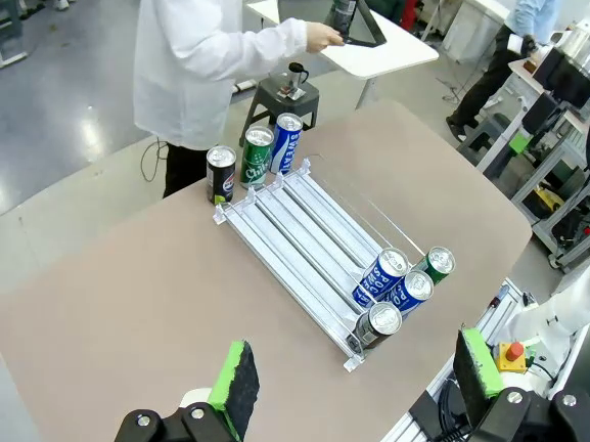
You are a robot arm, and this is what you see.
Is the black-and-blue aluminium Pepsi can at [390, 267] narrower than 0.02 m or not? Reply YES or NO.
NO
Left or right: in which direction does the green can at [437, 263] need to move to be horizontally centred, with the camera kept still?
left
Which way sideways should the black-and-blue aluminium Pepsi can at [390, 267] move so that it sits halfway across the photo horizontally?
left
